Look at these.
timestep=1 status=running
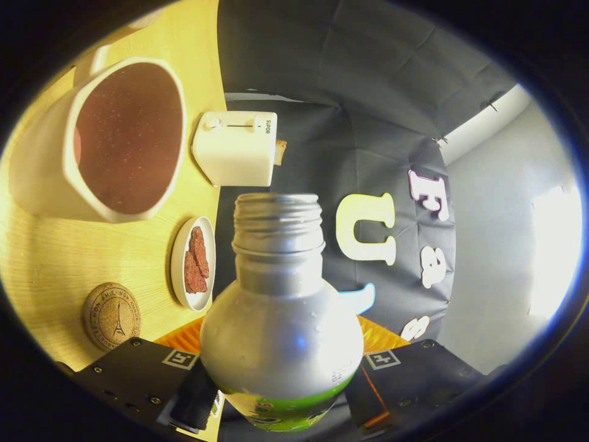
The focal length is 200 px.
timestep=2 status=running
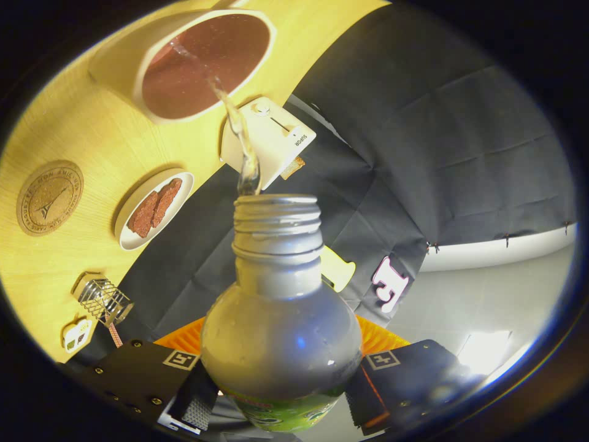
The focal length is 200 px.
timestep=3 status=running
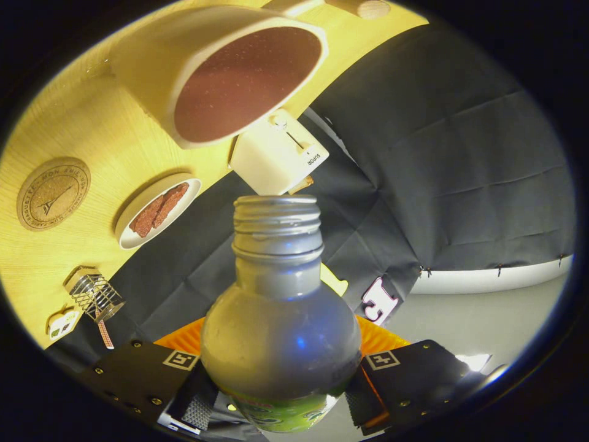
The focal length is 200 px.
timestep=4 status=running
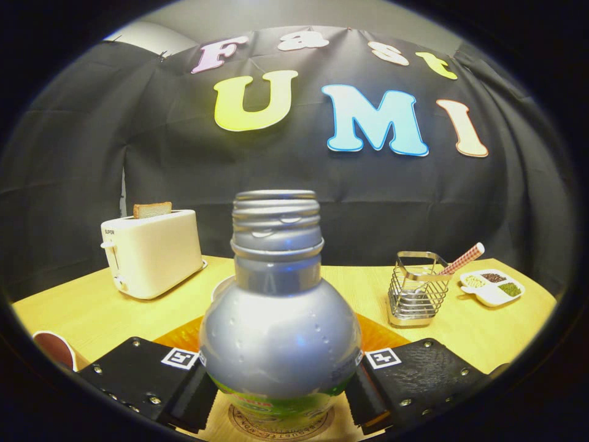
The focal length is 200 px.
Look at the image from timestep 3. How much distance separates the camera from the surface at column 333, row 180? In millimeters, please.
about 890 millimeters
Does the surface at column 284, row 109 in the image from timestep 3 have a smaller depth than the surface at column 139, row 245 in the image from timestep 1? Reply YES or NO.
NO
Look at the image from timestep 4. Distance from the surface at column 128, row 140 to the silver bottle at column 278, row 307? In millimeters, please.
about 1136 millimeters
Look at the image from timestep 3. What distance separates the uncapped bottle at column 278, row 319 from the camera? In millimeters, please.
about 61 millimeters
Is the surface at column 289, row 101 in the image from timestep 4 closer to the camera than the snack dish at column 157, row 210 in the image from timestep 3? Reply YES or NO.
NO
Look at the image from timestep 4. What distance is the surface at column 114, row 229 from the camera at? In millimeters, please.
about 243 millimeters
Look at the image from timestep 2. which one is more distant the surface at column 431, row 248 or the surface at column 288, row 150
the surface at column 431, row 248
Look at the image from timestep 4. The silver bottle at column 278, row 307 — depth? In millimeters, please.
about 63 millimeters
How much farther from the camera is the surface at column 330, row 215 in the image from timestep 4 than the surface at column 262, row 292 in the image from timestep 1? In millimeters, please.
493 millimeters
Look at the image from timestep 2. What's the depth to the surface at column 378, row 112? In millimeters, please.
about 680 millimeters
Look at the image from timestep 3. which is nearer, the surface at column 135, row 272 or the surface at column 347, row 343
the surface at column 347, row 343
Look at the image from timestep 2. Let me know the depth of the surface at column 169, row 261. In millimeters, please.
about 532 millimeters
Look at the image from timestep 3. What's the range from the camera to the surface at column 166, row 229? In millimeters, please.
about 533 millimeters
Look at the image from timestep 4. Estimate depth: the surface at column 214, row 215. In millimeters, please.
about 620 millimeters
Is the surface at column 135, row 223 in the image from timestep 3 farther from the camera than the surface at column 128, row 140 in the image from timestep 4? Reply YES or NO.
NO
